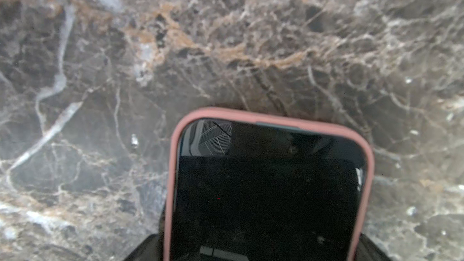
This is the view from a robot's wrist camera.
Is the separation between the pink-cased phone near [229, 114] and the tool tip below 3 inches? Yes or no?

Yes

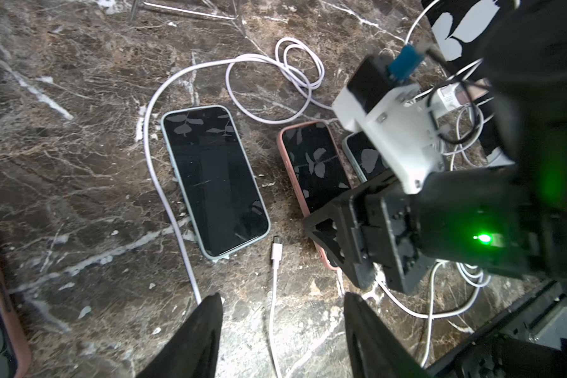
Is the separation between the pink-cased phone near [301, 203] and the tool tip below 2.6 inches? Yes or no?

No

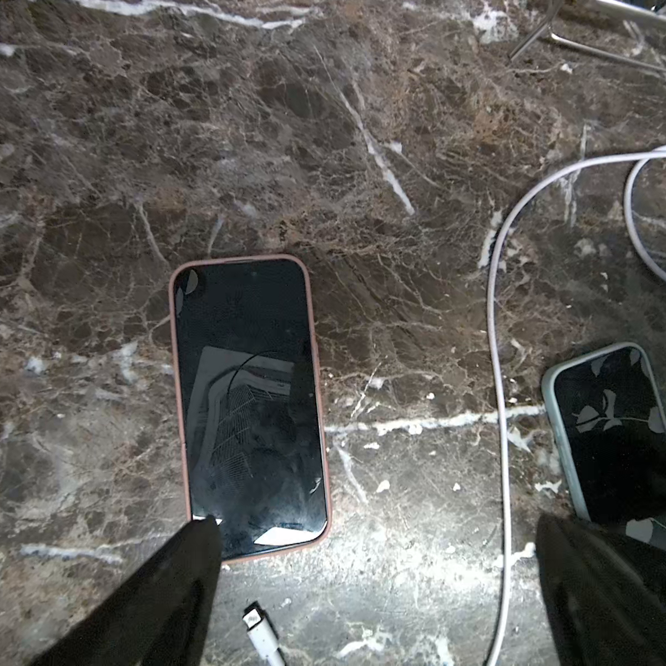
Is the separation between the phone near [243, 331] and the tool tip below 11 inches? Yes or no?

Yes

